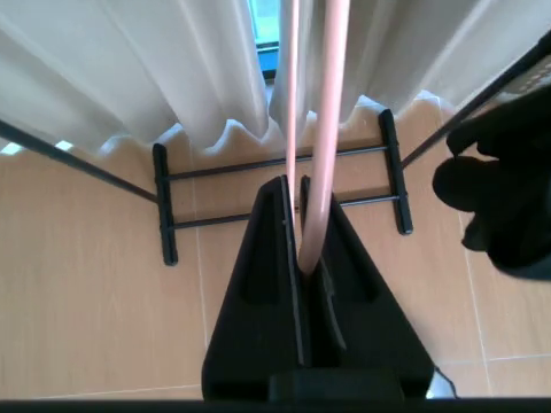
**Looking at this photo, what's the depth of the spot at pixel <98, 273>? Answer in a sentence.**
In this image, the depth of the spot at pixel <98, 273> is roughly 124.4 centimetres.

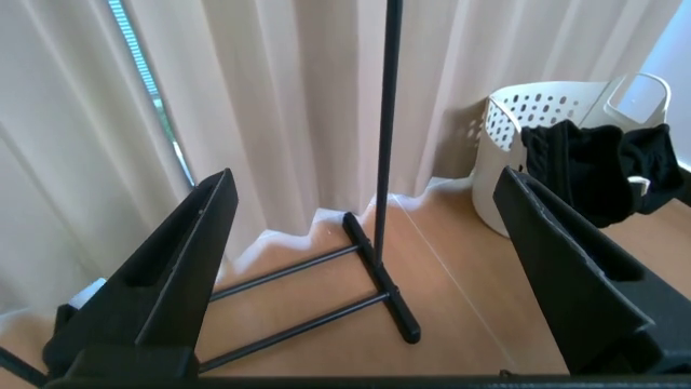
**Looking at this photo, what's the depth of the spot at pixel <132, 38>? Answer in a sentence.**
In this image, the depth of the spot at pixel <132, 38> is roughly 55.6 centimetres.

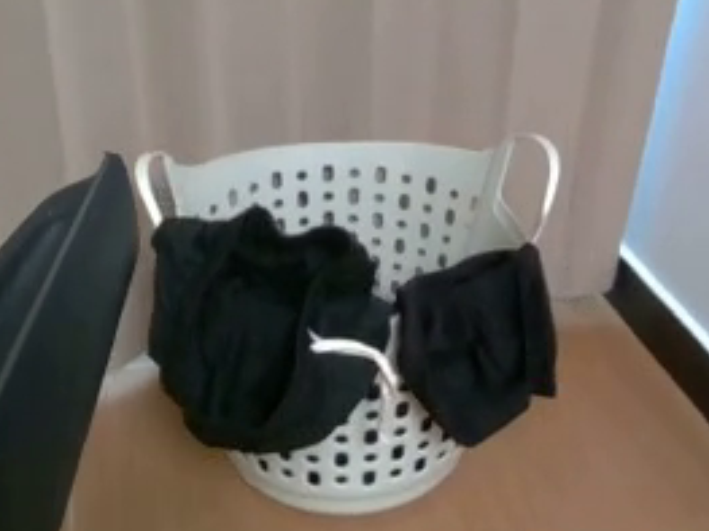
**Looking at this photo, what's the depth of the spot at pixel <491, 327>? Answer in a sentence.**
In this image, the depth of the spot at pixel <491, 327> is roughly 87.2 centimetres.

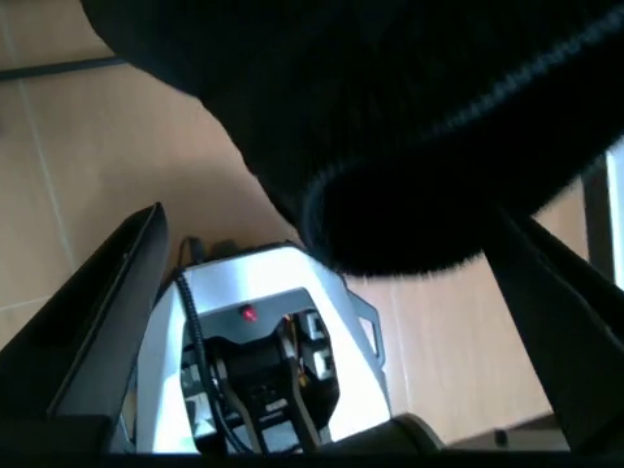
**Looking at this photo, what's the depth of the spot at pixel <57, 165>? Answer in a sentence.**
In this image, the depth of the spot at pixel <57, 165> is roughly 97.5 centimetres.

